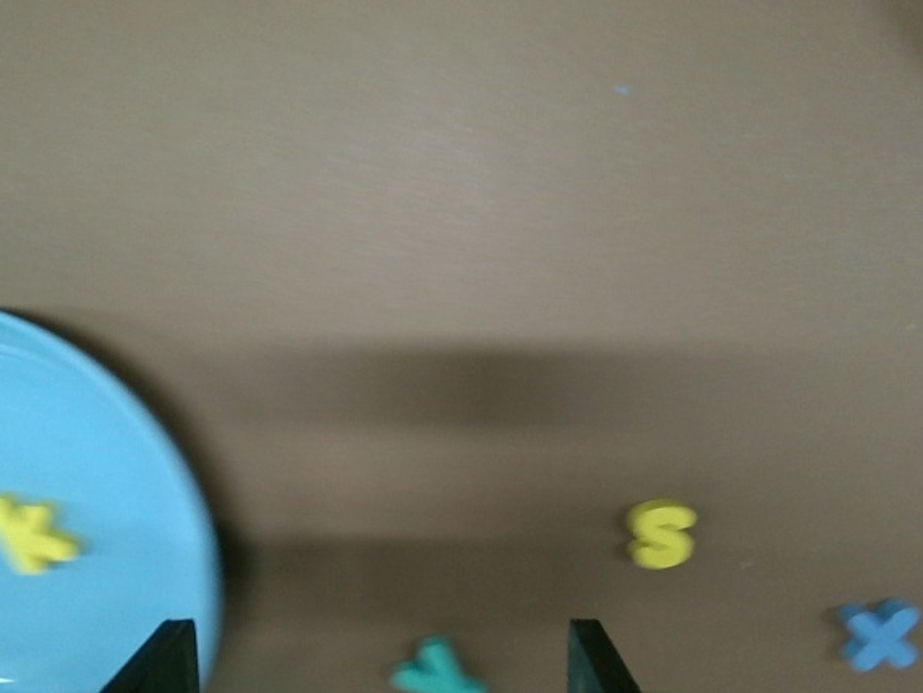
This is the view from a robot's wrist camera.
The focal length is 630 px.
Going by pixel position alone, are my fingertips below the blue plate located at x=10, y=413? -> yes
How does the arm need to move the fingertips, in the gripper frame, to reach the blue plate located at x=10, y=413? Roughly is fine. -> 6 in left; 2 in up; 3 in forward
